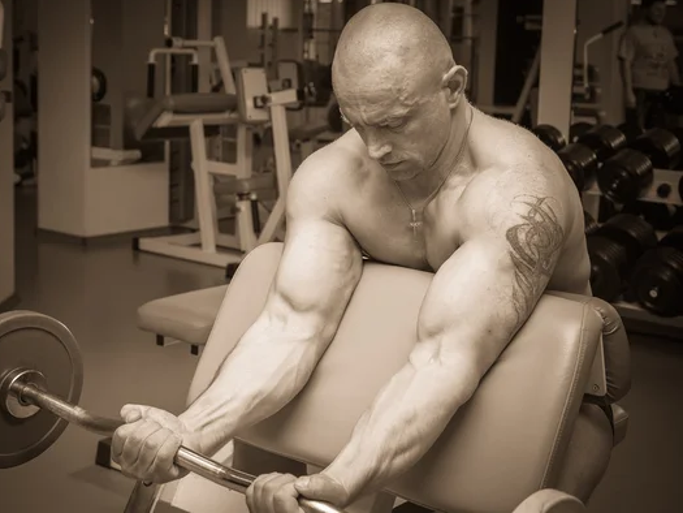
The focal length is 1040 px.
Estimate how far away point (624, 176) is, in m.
4.574
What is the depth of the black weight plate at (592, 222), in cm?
468.8
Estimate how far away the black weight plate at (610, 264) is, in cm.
436.3
